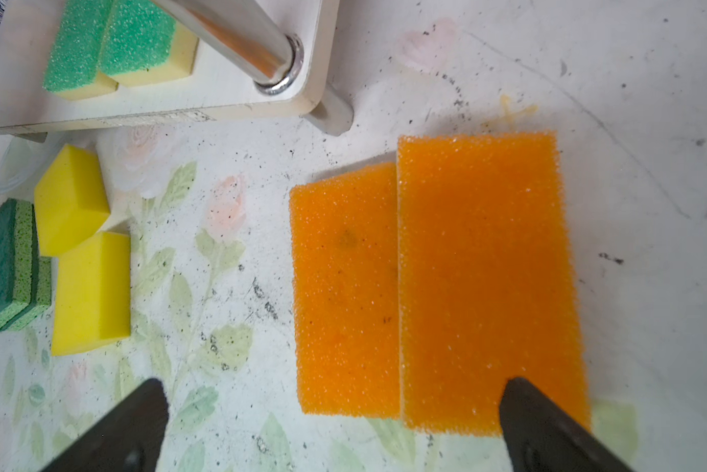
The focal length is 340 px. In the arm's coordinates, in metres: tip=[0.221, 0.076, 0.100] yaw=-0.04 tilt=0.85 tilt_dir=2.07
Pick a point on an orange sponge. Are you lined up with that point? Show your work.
Orange sponge: at (341, 209)
Spot straight below the gripper: (399, 360)
Error right in the image: about -0.036 m
Error up in the image: about 0.066 m
Image right, in the arm's axes = (cos(yaw), sin(yaw)) = (cos(-0.04), sin(-0.04)) = (0.999, -0.040)
Image up, in the arm's axes = (-sin(yaw), cos(yaw)) = (0.040, 0.999)
Move = error right * image right + error up * image up = -0.036 * (0.999, -0.040) + 0.066 * (0.040, 0.999) = (-0.033, 0.067) m
New position = tip + move = (0.221, 0.076) + (-0.033, 0.067) = (0.188, 0.143) m
Distance to move = sqrt((-0.033)^2 + 0.067^2) = 0.075 m
Lined up (within 0.02 m)? 0.075 >= 0.02, so no
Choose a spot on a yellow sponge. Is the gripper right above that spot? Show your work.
Yellow sponge: at (93, 320)
Spot straight below the gripper: (399, 360)
Error right in the image: about -0.260 m
Error up in the image: about 0.005 m
Image right, in the arm's axes = (cos(yaw), sin(yaw)) = (cos(-0.04), sin(-0.04)) = (0.999, -0.040)
Image up, in the arm's axes = (-sin(yaw), cos(yaw)) = (0.040, 0.999)
Move = error right * image right + error up * image up = -0.260 * (0.999, -0.040) + 0.005 * (0.040, 0.999) = (-0.260, 0.015) m
New position = tip + move = (0.221, 0.076) + (-0.260, 0.015) = (-0.039, 0.091) m
Distance to move = sqrt((-0.260)^2 + 0.015^2) = 0.260 m
Lined up (within 0.02 m)? 0.260 >= 0.02, so no
